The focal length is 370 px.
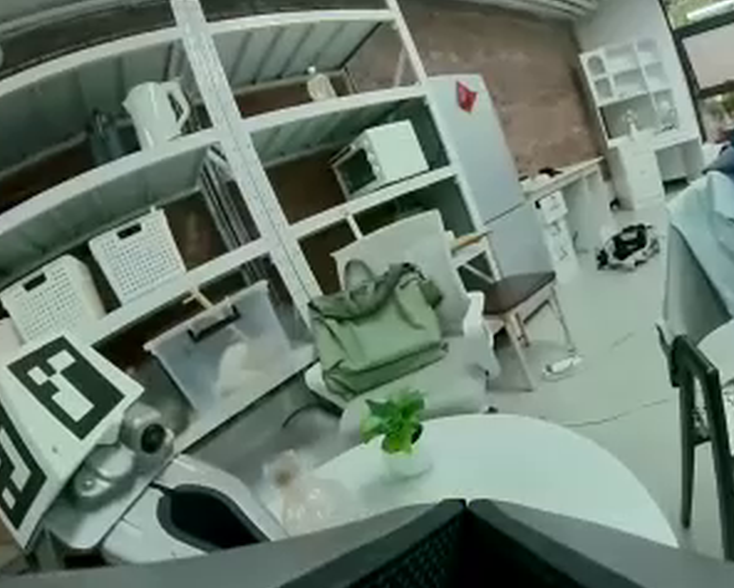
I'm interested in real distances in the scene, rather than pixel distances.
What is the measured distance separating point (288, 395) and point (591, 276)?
6.658ft

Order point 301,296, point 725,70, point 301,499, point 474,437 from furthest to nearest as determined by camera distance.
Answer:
point 725,70 → point 301,296 → point 474,437 → point 301,499

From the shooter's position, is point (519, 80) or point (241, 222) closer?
point (241, 222)

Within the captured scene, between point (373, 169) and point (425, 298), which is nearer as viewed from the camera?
point (425, 298)

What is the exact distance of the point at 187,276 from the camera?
3.987 ft

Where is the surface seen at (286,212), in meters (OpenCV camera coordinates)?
(-0.422, -0.420, 1.989)

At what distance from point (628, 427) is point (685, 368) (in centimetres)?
76.8

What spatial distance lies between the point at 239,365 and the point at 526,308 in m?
1.518

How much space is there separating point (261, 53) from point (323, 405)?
5.681ft

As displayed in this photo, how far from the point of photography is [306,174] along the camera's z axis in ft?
6.711

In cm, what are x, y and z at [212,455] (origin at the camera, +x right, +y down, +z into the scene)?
(-77.2, 75.0, 174.4)

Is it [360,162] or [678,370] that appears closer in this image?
[678,370]

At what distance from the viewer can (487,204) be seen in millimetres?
1906

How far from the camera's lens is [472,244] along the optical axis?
1.797 metres

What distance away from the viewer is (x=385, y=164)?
1654mm

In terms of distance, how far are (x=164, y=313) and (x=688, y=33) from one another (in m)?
5.393

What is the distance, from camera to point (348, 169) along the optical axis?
6.170 ft

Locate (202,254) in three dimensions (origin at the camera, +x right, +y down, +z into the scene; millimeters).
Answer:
(-797, -192, 1840)

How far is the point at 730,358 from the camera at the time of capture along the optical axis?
0.538 meters

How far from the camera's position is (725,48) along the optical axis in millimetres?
2520

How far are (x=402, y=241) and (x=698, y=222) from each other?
0.955 metres

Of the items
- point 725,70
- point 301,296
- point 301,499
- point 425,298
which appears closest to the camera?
point 301,499

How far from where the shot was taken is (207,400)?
1.233 metres
